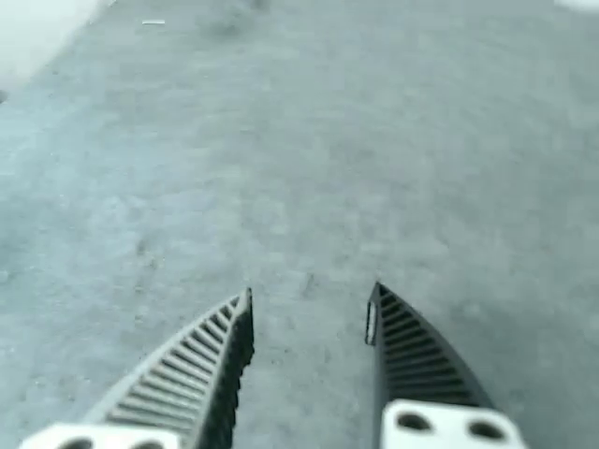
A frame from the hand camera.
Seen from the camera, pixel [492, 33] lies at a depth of 29.5 cm.
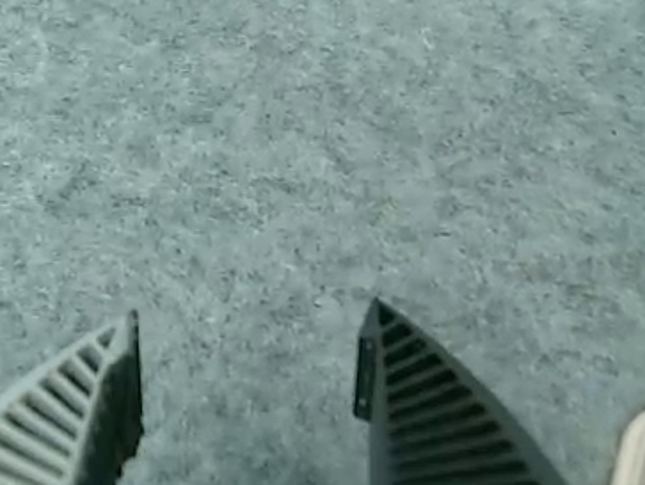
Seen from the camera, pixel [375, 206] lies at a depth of 22.1 cm.
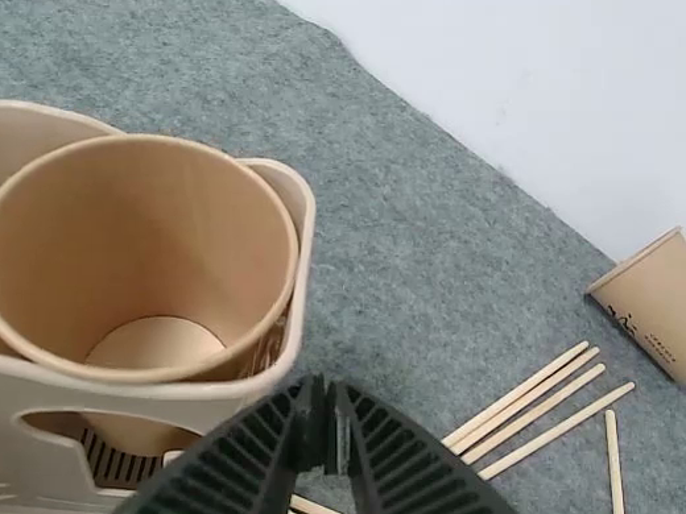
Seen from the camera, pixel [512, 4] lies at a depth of 43.8 cm.
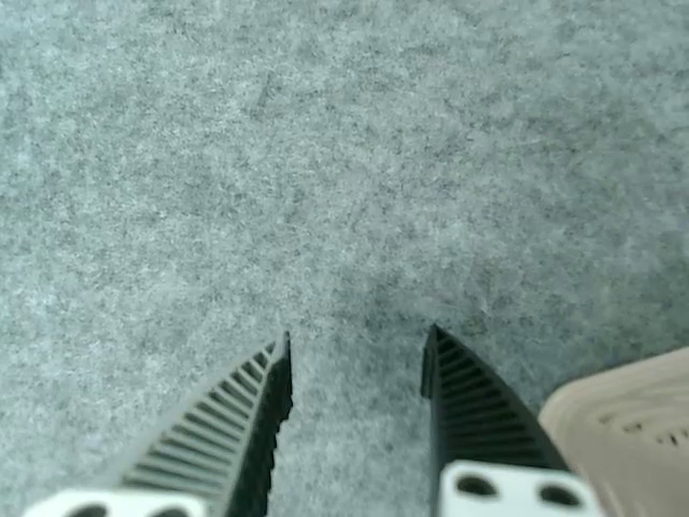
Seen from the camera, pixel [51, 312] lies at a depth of 17.0 cm.
